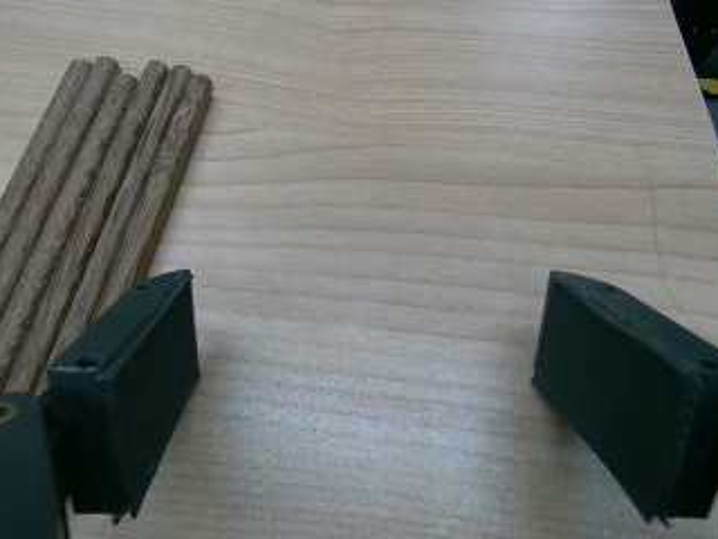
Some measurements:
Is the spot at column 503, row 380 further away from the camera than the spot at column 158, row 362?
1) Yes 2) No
1
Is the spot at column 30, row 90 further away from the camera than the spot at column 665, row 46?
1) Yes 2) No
2
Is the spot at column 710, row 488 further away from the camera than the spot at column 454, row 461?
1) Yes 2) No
2
